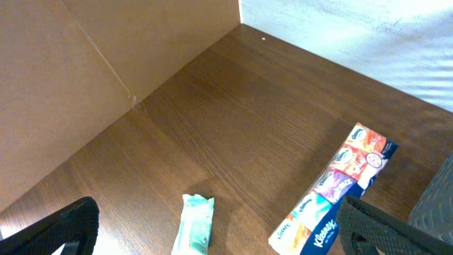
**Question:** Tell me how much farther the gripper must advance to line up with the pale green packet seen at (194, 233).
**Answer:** 19.4 centimeters

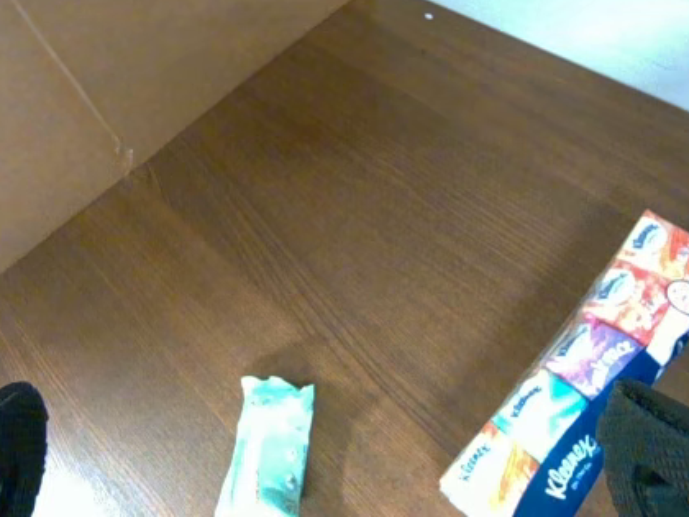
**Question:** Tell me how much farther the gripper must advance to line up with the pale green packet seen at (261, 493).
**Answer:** 17.6 centimeters

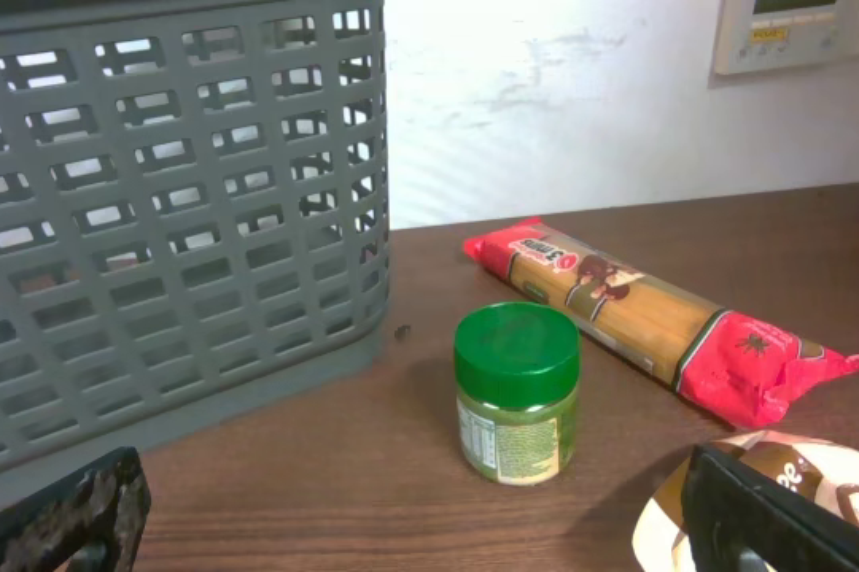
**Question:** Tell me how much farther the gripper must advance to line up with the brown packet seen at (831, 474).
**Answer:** 10.8 centimeters

